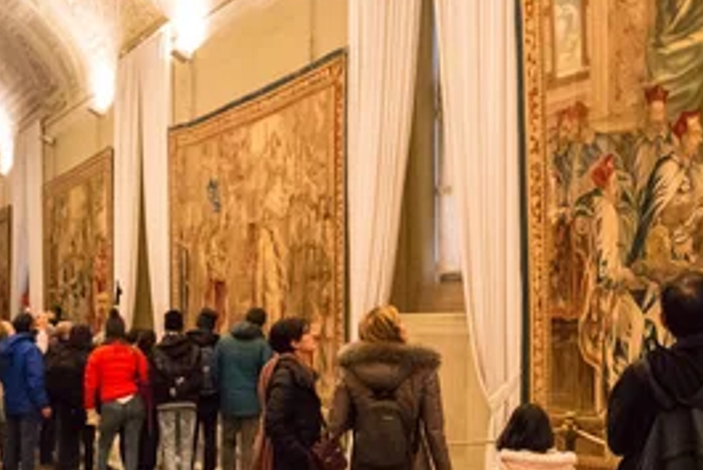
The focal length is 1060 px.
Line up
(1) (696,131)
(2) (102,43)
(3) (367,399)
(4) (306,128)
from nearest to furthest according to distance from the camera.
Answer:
(3) (367,399) → (1) (696,131) → (4) (306,128) → (2) (102,43)

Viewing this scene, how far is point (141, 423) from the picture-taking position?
33.2ft

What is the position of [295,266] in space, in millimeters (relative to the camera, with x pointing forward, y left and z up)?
(11898, 617, -365)

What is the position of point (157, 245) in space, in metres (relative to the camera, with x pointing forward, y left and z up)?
(15.59, 2.81, -0.17)

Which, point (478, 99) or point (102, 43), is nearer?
point (478, 99)

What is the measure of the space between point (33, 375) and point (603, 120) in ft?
18.8

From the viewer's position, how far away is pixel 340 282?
1094 centimetres

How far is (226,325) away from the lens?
45.1 feet

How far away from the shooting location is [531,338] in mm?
8130

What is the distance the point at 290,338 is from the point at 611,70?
330 centimetres

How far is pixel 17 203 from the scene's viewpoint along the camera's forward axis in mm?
23344

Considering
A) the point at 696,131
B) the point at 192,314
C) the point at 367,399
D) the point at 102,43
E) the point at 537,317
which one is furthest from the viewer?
the point at 102,43

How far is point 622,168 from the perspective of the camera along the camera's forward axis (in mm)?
7301

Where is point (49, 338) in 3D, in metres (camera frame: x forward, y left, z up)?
(12.33, 3.49, -1.21)

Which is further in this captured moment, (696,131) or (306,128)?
(306,128)

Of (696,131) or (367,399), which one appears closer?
(367,399)

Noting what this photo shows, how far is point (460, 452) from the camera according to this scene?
8.80 m

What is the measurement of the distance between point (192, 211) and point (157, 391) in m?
4.94

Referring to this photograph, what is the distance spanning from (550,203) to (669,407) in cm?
492

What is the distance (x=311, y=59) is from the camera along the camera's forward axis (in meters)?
11.7

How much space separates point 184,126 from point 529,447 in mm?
11372

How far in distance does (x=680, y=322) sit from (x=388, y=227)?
6.84 metres

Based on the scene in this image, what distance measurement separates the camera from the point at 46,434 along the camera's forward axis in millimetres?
11801
